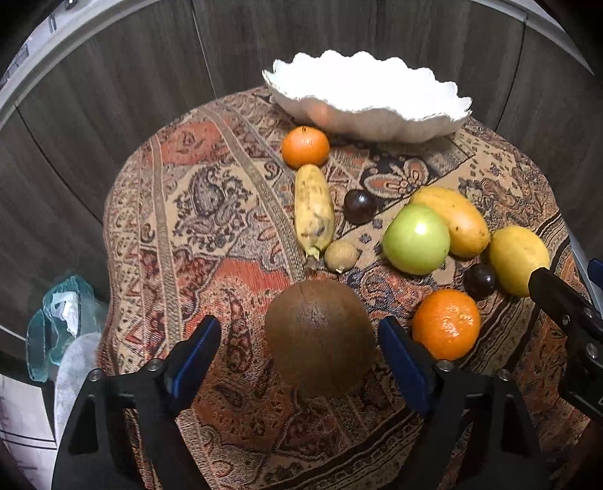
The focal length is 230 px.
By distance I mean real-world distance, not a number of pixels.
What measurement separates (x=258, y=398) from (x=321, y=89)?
0.400 metres

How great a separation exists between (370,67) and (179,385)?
479mm

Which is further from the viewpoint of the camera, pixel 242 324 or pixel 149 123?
pixel 149 123

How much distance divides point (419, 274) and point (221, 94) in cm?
49.9

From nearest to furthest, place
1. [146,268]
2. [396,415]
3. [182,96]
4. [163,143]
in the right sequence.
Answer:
[396,415] < [146,268] < [163,143] < [182,96]

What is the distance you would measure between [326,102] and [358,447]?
265mm

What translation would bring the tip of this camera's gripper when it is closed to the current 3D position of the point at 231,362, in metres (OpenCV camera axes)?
(-0.043, 0.034, 0.003)

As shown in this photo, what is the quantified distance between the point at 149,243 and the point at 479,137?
0.472 meters

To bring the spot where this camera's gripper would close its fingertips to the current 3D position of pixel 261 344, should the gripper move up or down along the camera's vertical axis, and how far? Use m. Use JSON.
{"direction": "down", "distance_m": 0.023}

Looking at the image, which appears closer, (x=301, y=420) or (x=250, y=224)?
(x=301, y=420)

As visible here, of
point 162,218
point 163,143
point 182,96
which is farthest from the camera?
point 182,96

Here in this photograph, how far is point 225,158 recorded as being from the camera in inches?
9.57

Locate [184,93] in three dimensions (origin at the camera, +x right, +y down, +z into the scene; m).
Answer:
(-0.232, -0.329, 0.342)

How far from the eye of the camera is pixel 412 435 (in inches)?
3.94

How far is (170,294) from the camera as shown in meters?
0.161

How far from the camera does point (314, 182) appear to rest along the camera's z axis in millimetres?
177

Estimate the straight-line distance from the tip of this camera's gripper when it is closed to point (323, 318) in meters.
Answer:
0.029

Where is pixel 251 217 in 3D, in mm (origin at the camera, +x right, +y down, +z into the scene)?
(-40, -33, 194)

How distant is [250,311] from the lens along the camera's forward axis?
15.2 cm

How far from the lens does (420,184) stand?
204 mm

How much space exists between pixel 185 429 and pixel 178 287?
0.356ft

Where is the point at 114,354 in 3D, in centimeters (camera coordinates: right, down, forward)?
(-14.9, 8.0, 13.1)

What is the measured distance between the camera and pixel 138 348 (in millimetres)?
136

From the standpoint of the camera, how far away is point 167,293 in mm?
162

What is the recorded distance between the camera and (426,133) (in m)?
0.187

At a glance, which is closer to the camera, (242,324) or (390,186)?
(242,324)

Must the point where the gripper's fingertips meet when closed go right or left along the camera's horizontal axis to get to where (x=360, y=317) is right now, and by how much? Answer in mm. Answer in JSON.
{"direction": "right", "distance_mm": 31}
